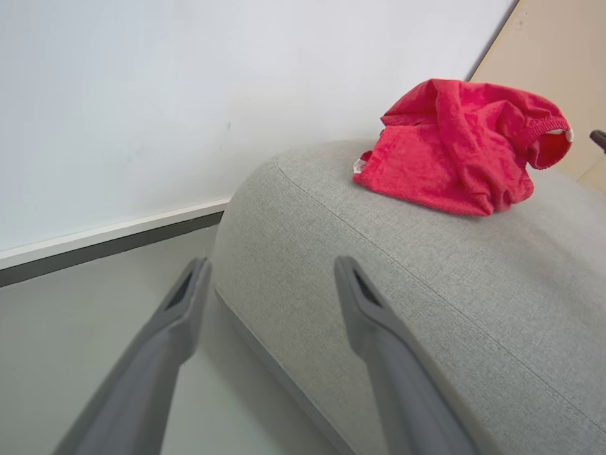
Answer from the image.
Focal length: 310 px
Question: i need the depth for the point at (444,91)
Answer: 14.5 in

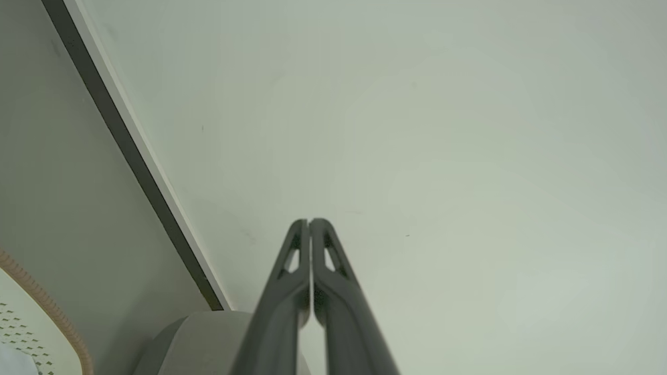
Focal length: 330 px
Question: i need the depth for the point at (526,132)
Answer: 25.6 in

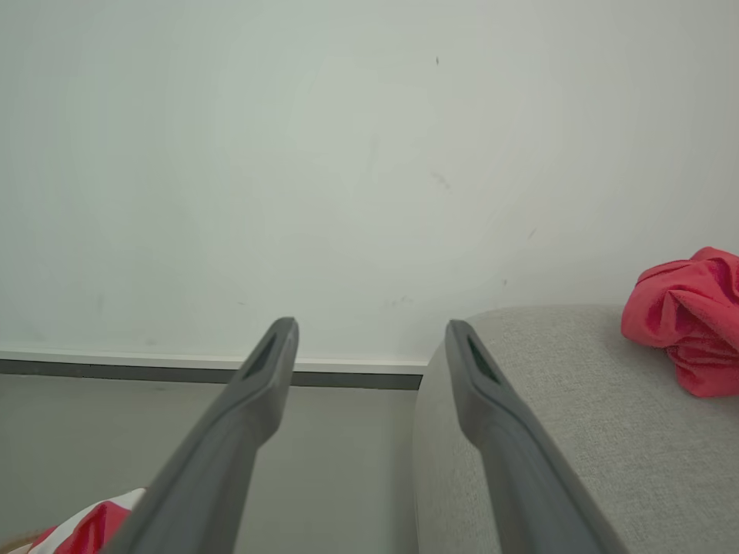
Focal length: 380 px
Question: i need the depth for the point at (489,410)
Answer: 2.9 in

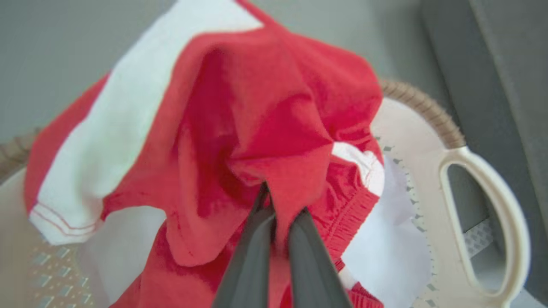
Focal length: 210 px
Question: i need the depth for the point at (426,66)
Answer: 13.6 in

